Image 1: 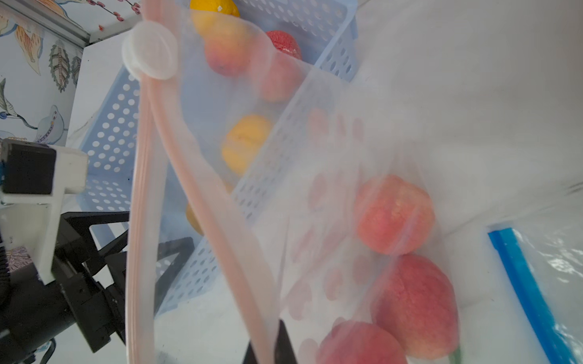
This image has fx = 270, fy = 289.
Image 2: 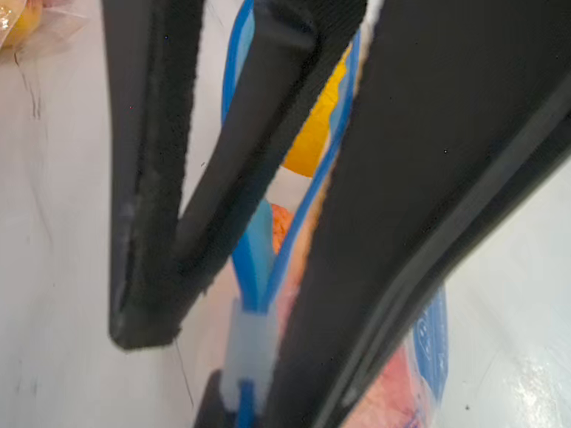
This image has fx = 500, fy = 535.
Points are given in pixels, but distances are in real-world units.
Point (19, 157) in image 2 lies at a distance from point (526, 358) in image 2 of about 0.302 m.
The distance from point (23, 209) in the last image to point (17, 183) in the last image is 0.021 m.
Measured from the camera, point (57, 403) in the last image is 0.232 m away.
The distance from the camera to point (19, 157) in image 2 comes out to 0.305 m.
